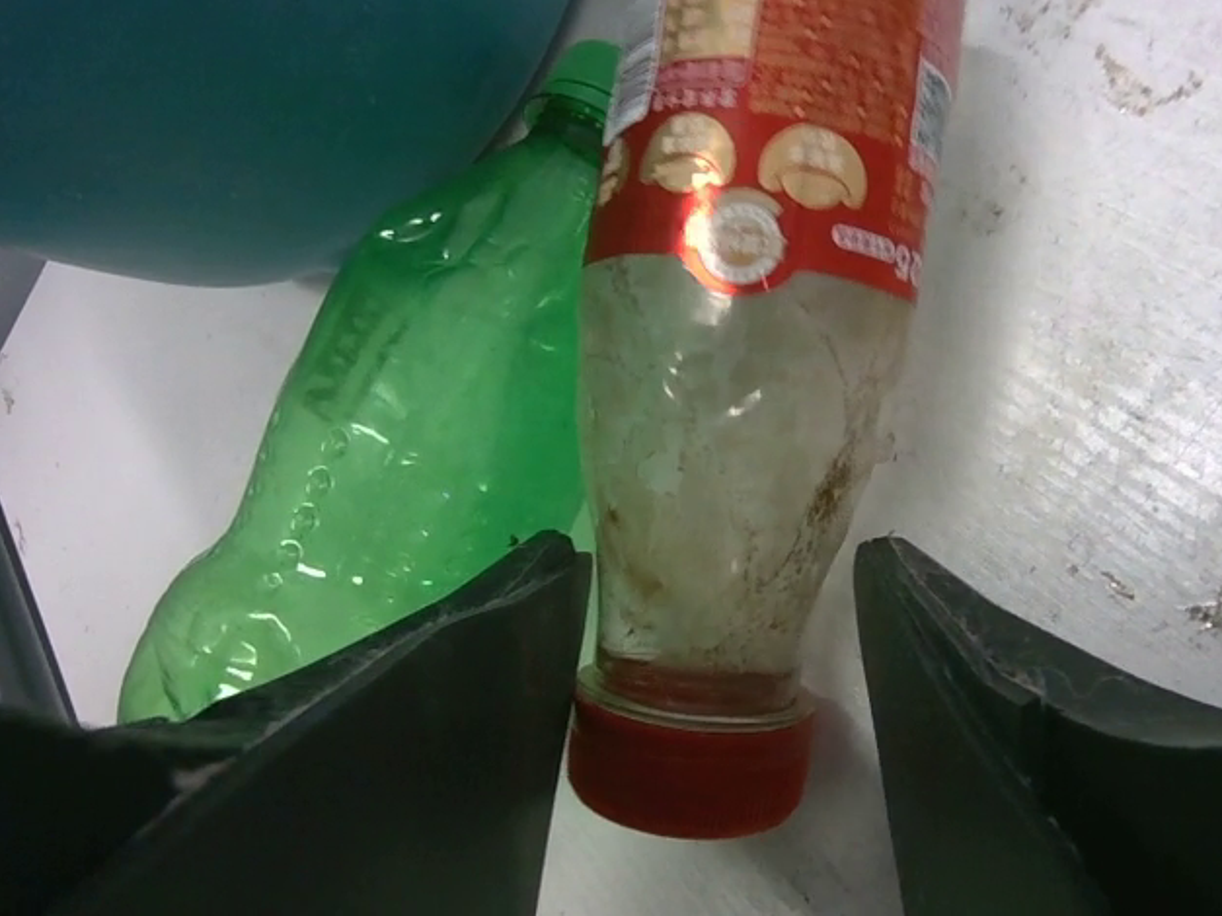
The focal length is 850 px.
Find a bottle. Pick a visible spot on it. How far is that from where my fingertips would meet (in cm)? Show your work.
Where the fingertips would meet: pixel (721, 551), depth ≈ 14.9 cm
Bottle: pixel (788, 76), depth ≈ 11.4 cm
Ahead = object depth - fingertip depth = 11.4 - 14.9 = -3.5 cm
Right of the fingertips ≈ 1.0 cm
Down from the fingertips ≈ -6.8 cm
Straight-line distance = √(ahead² + right² + down²) = √((-3.5)² + 1.0² + (-6.8)²) = 7.7 cm
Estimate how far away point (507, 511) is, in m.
0.16
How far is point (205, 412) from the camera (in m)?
0.28
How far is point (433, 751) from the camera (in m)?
0.08
